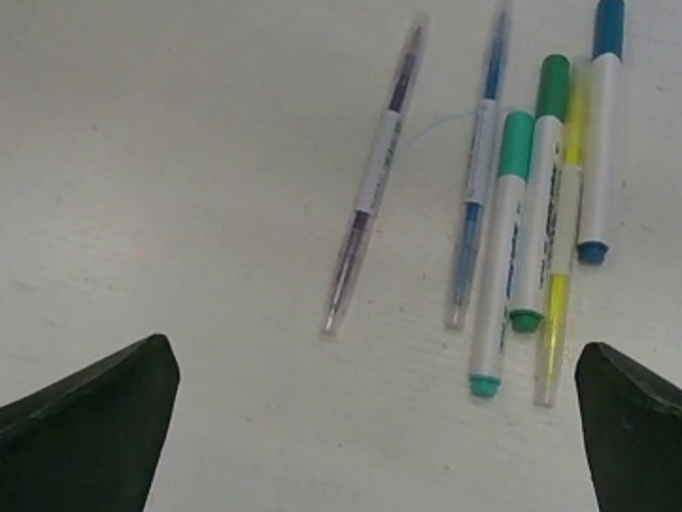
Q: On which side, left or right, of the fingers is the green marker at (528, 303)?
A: To bring the tool in line with the green marker at (528, 303), nudge it right.
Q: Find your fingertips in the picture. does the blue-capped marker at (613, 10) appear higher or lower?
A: In the picture, the blue-capped marker at (613, 10) appears higher than the fingertips.
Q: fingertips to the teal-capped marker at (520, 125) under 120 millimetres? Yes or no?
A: No.
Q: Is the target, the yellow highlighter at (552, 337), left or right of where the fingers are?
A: With the gripper as reference, the yellow highlighter sits to the right.
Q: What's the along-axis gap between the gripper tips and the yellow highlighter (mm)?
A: The along-axis distance from the fingertips to the yellow highlighter works out to 91 millimetres.
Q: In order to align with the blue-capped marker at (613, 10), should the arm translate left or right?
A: Relative to the gripper, the blue-capped marker at (613, 10) is on the right.
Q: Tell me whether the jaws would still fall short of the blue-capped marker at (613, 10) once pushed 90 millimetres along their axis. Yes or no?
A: Yes.
